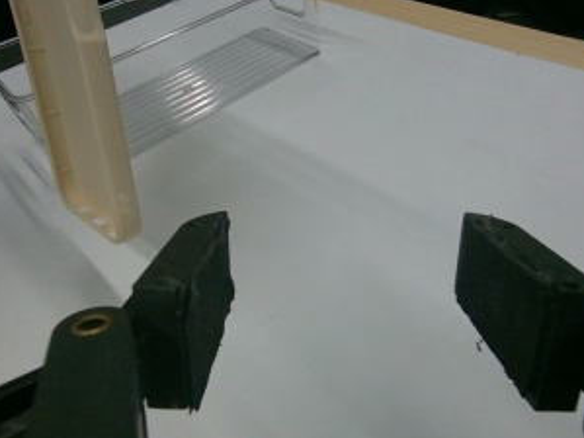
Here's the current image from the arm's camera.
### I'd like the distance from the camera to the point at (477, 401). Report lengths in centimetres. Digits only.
17.8

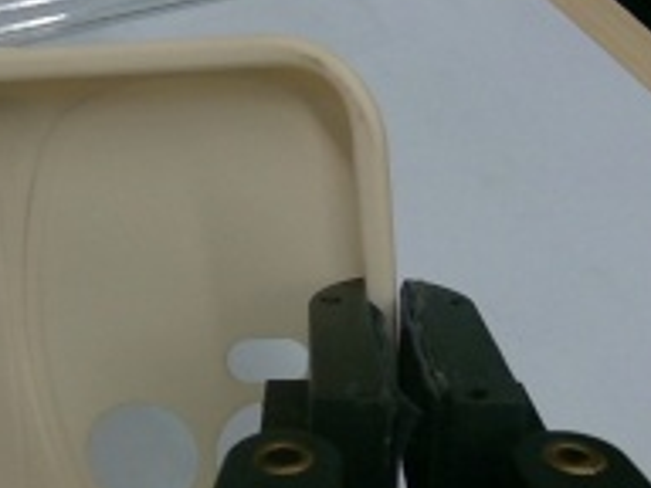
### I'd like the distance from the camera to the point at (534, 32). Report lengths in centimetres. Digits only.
38.1

